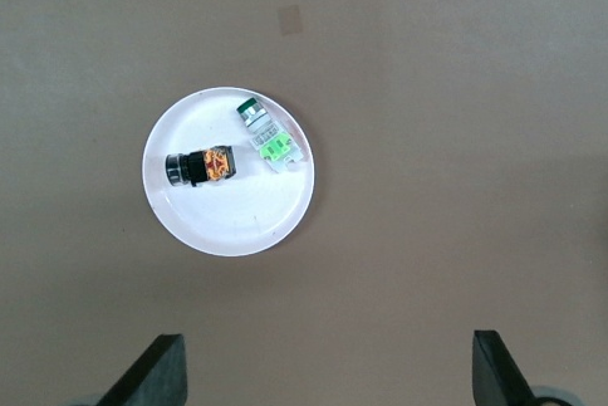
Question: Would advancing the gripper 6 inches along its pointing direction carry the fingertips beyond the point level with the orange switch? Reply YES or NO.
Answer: NO

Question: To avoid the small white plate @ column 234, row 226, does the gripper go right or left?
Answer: right

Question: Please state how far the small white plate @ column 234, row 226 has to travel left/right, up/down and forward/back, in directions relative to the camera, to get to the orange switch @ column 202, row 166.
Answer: left by 0.9 inches; up by 2.7 inches; back by 1.5 inches

